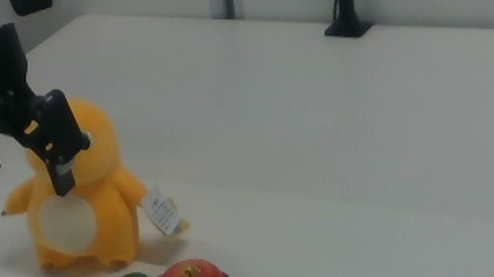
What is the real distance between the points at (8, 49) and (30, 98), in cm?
4.6
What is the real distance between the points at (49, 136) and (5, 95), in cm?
5.0
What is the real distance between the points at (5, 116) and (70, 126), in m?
0.057
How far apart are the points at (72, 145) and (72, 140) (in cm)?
0.5
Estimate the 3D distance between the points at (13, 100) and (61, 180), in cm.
8.7
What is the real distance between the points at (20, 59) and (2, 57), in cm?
2.2
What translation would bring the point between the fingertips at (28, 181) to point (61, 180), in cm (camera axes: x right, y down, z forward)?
3.6, 0.1, -4.0
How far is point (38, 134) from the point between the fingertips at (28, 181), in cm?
7.6
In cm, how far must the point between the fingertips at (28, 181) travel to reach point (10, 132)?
7.7
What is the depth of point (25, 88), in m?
0.841
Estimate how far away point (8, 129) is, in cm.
85.6
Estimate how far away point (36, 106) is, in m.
0.823
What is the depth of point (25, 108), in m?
0.840
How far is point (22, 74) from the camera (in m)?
0.835
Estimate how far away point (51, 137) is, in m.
0.840
